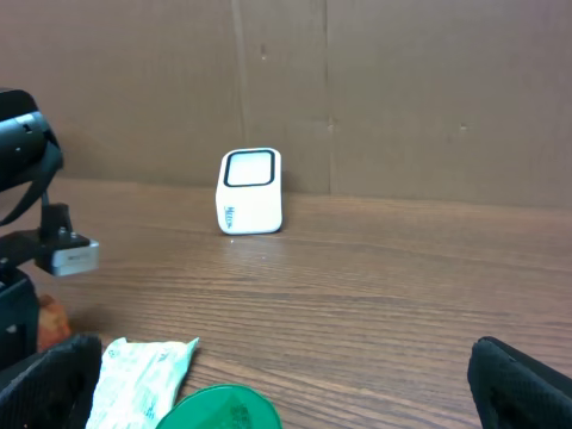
How far is the spot at pixel column 19, row 110 from where the picture was taken? (Unit: metres) Number only.
Answer:
0.268
Q: distance between the spot at pixel column 7, row 50 and the spot at pixel column 5, row 26? (Unit: metres) Number only.
Answer:
0.045
what depth is the spot at pixel column 408, row 167 at
(Unit: metres) Number only.
Answer:
0.593
Is the spot at pixel column 7, row 50 more than 0.4 m from where the picture was taken? Yes or no?
Answer:
Yes.
Estimate the true distance between the spot at pixel column 252, row 284 and the spot at pixel column 122, row 352. (Unit: metres) Number only.
Answer:
0.149
